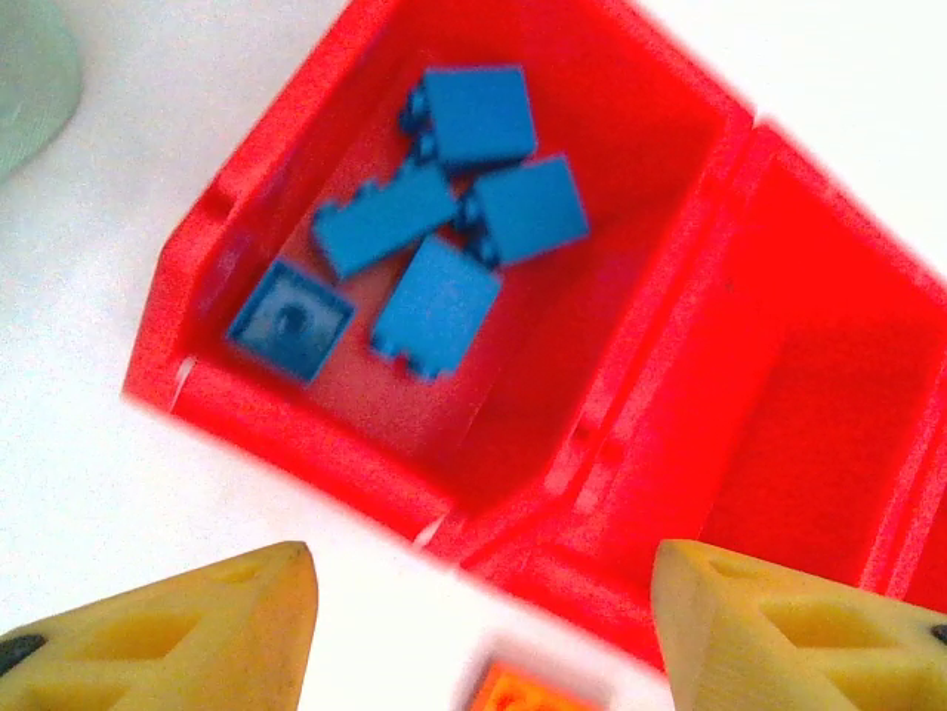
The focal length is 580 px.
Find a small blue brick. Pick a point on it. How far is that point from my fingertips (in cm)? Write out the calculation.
Where the fingertips would meet: pixel (483, 571), depth: about 9.4 cm
Small blue brick: pixel (293, 319), depth: about 19.5 cm
Ahead = object depth - fingertip depth = 19.5 - 9.4 = 10.1 cm
Right of the fingertips: about -6.2 cm
Down from the fingertips: about -4.7 cm
Distance = sqrt(ahead^2 + right^2 + down^2) = sqrt(10.1^2 + (-6.2)^2 + (-4.7)^2) = 12.7 cm
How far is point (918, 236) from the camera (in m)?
0.323
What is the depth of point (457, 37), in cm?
21.4
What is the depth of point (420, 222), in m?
0.198
